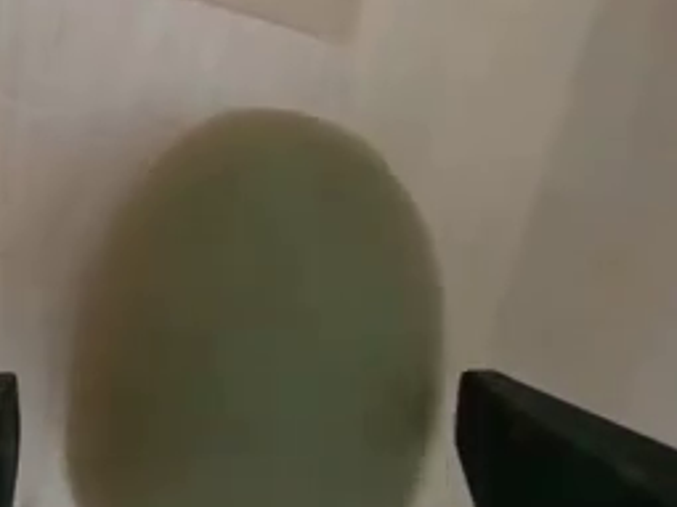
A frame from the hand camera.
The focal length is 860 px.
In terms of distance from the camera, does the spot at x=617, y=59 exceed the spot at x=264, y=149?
Yep.

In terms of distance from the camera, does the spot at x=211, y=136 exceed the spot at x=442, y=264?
Nope.

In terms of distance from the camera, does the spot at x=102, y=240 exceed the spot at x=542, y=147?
Nope.

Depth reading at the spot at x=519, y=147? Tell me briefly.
16.9cm or so.

